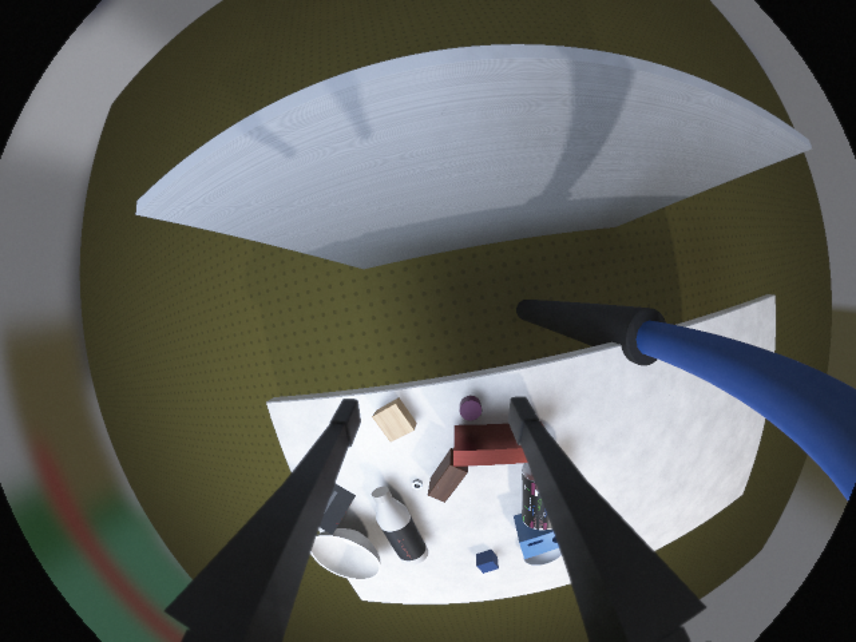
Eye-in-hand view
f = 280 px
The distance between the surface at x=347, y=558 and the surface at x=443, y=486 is 0.318m.
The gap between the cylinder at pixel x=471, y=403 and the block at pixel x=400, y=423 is 0.068m.
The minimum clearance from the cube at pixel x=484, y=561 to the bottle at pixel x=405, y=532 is 0.097m.
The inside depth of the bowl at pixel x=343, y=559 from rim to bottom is 0.061m.
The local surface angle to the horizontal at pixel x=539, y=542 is 5°.
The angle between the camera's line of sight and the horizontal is 83°.
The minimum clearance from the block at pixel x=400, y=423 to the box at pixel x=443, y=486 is 0.066m.
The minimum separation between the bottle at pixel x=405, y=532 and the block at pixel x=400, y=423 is 0.092m.
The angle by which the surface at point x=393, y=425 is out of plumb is 90°.
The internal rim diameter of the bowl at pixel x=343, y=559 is 0.135m.
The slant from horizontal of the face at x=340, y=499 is 50°.
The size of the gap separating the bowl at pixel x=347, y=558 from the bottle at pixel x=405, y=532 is 0.032m.
